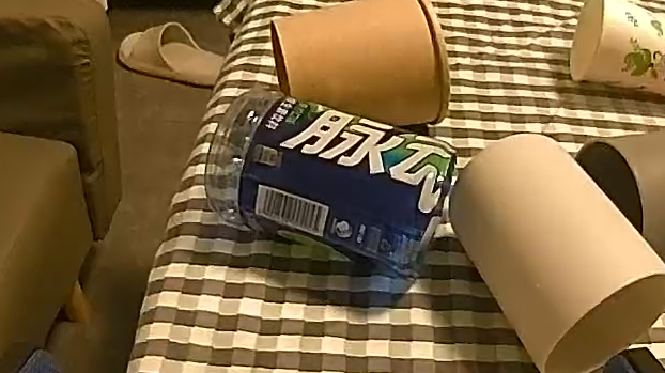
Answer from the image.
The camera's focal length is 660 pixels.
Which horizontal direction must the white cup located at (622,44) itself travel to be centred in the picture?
left
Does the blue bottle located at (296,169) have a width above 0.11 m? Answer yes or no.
no
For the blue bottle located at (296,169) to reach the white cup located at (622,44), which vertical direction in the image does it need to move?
up
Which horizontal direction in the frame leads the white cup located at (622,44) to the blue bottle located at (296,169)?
left
